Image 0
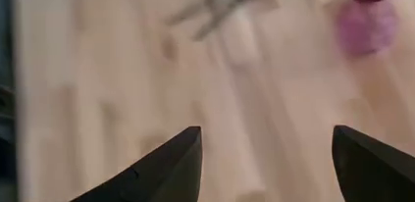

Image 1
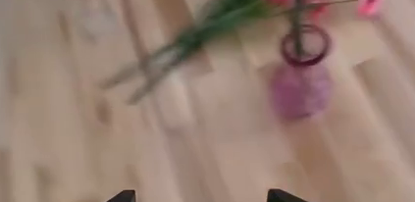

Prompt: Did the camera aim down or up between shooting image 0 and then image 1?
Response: Up

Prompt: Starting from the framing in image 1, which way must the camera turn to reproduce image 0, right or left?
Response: Left

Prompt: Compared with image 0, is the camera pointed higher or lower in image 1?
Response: Higher

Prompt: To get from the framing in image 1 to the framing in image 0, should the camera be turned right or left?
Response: Left

